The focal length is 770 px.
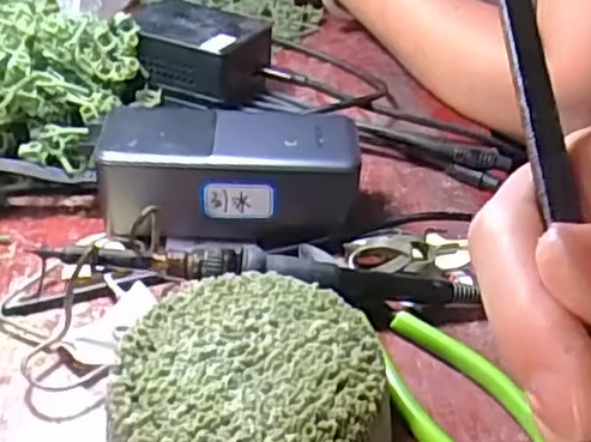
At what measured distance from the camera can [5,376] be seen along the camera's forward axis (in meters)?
0.333

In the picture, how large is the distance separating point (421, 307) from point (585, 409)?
253 mm

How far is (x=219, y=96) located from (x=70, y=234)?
0.397ft

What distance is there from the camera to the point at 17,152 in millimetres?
414

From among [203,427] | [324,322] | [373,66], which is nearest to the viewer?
[203,427]

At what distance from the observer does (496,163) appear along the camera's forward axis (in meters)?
0.449

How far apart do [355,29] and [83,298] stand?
331 mm

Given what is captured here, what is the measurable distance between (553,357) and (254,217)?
0.288 metres

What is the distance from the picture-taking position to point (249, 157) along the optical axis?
15.19 inches

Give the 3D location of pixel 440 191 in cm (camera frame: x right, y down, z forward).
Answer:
(8.6, -1.8, 45.4)

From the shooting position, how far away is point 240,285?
32.0 centimetres

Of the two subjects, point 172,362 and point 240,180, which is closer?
point 172,362

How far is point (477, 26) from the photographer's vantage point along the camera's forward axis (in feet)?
1.649

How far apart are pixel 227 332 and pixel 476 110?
0.941ft

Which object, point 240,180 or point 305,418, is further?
point 240,180

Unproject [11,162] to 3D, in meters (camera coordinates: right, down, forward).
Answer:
(-0.144, -0.029, 0.406)

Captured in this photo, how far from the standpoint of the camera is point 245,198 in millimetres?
391

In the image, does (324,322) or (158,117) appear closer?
(324,322)

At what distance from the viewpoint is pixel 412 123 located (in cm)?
49.1

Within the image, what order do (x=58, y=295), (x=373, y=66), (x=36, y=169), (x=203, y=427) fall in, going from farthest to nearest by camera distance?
(x=373, y=66) → (x=36, y=169) → (x=58, y=295) → (x=203, y=427)

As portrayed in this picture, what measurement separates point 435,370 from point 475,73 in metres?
0.238

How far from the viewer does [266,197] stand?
0.392 metres

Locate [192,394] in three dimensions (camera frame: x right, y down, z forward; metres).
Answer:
(-0.037, 0.062, 0.276)
